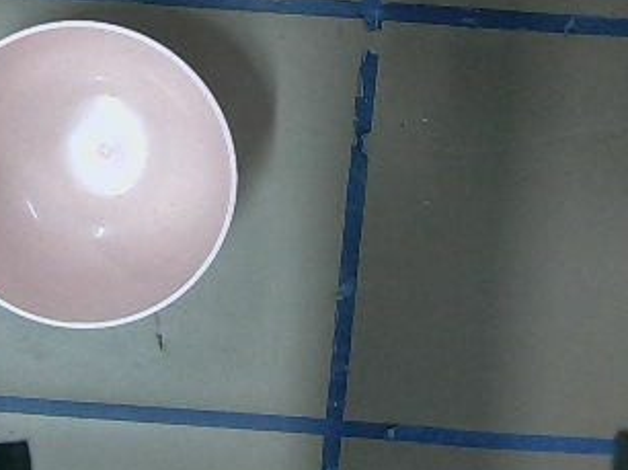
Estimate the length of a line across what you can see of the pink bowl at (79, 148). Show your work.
Actual size ≈ 15.2 cm
Edges: (80, 23), (80, 327)
Size in the image = 327 - 23 = 304 px
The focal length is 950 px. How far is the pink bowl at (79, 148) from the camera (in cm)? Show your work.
Distance = focal length * actual size / size in the image = 950 * 15.2 / 304 = 47.5 cm
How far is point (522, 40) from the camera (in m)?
0.506
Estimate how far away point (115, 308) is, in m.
0.483
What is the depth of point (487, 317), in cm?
53.2
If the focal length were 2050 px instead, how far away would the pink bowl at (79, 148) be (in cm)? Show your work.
Distance = focal length * actual size / size in the image = 2050 * 15.2 / 304 = 102.5 cm
